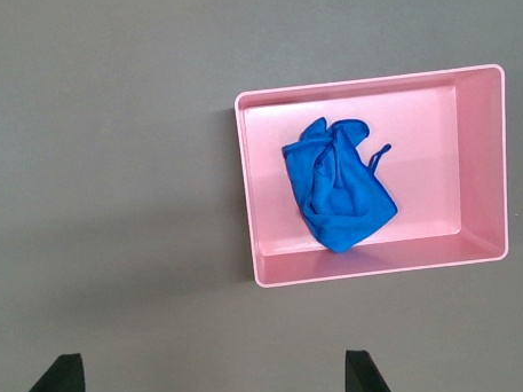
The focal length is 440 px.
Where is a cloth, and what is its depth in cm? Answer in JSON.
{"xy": [335, 189], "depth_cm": 61.5}
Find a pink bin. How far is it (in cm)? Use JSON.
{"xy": [476, 163], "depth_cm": 59.5}
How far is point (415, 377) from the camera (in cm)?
68.6
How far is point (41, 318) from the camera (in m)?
0.666
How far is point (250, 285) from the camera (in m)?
0.660
